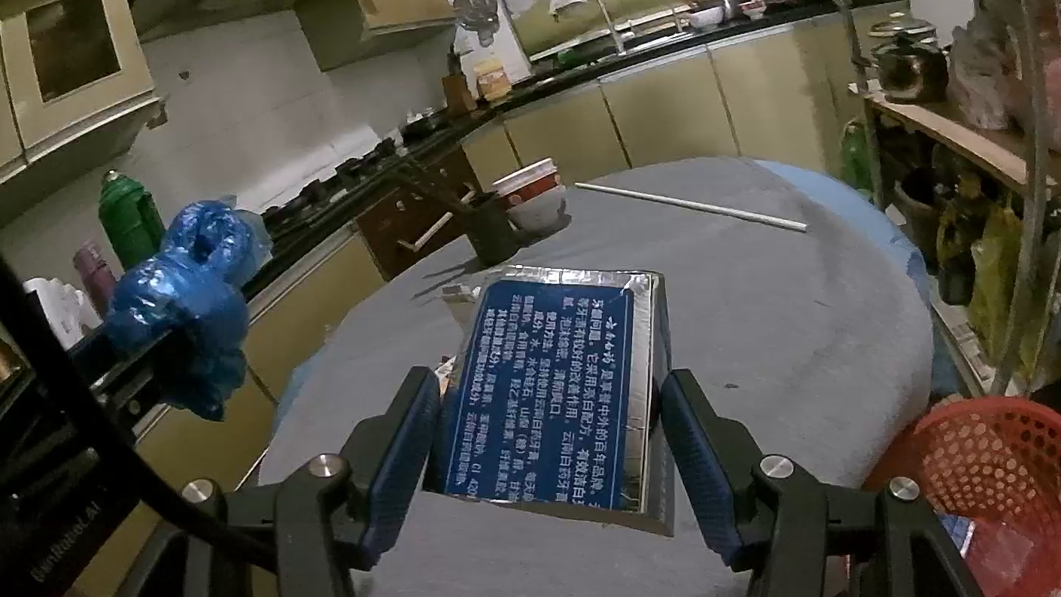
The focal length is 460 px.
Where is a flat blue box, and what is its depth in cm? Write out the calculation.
Position in the image: (560, 385)
Edges: (453, 374), (656, 397)
Apparent size = √((656 − 453)² + (397 − 374)²) = 204 px
Real size ≈ 5.0 cm
Distance = focal length × real size ÷ apparent size = 460 × 5.0 ÷ 204 = 11.3 cm
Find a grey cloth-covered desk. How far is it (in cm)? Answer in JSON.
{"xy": [801, 325], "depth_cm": 35.8}
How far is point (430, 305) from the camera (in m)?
0.723
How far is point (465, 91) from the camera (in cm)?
226.2
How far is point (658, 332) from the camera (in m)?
0.118
